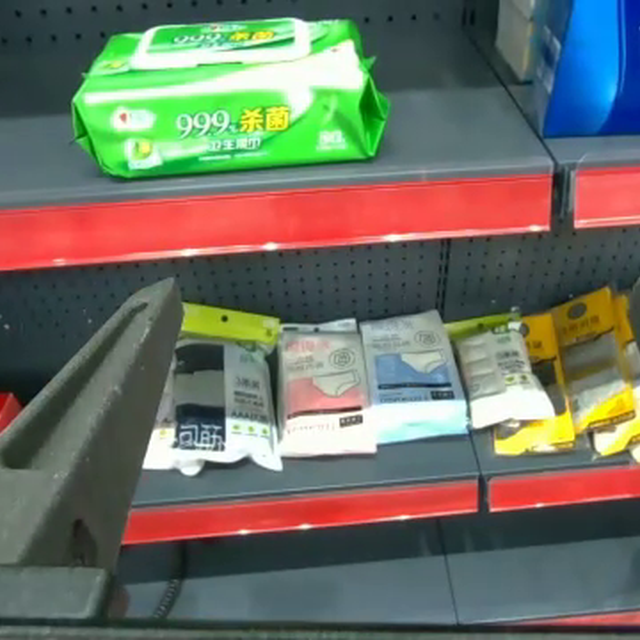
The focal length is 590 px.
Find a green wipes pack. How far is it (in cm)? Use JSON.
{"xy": [232, 96], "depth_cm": 36.6}
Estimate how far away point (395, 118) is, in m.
0.456
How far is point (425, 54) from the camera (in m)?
0.563
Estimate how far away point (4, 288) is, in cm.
77.0
